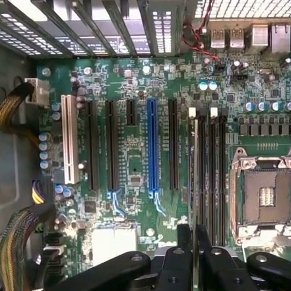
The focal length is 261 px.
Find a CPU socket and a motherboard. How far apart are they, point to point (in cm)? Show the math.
CPU socket: pixel (268, 194), depth ≈ 26.6 cm
Motherboard: pixel (126, 78), depth ≈ 25.9 cm
Offset across the image ≈ 18.5 cm
Depth offset = 26.6 - 25.9 = 0.7 cm
Distance = sqrt(offset across the image^2 + depth offset^2) = sqrt(18.5^2 + 0.7^2) = 18.5 cm
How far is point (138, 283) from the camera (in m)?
0.095
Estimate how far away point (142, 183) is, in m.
0.266
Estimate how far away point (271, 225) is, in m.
0.267
